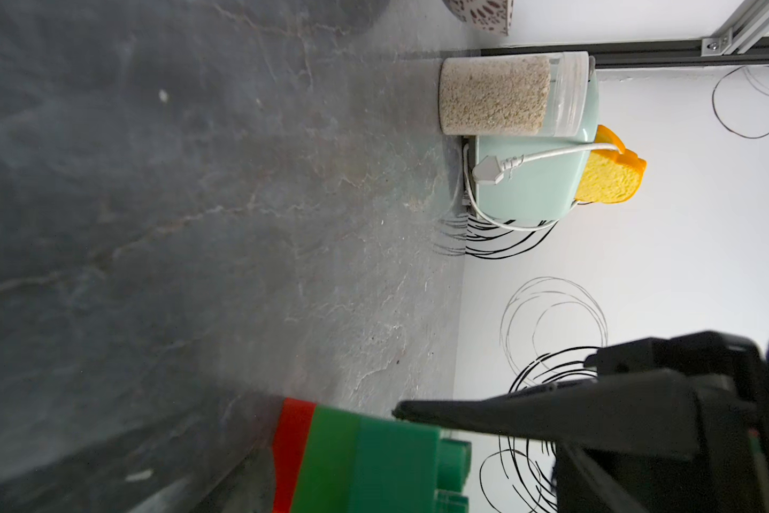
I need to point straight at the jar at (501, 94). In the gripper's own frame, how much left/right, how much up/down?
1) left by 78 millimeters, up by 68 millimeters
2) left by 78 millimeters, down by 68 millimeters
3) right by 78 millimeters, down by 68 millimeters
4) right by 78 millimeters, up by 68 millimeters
4
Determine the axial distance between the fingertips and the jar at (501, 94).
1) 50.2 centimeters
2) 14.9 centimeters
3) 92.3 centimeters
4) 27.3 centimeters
4
